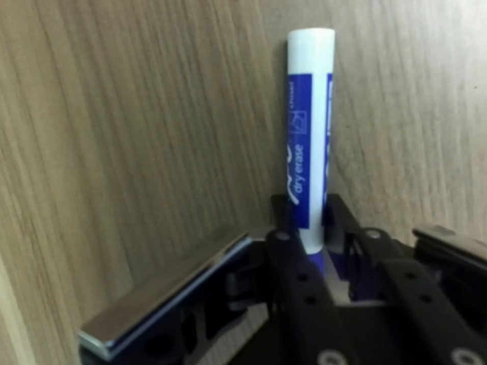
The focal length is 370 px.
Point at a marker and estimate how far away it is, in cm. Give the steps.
Position in the image: (311, 42)
Opposite edges: (287, 148), (327, 150)
Size in pixels = √((327 − 287)² + (150 − 148)²) = 40 px
Physical size ≈ 1.7 cm
Distance from the camera = focal length × physical size ÷ size in pixels = 370 × 1.7 ÷ 40 = 15.7 cm
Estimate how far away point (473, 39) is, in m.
0.151
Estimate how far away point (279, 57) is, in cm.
16.5
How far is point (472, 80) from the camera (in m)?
0.154
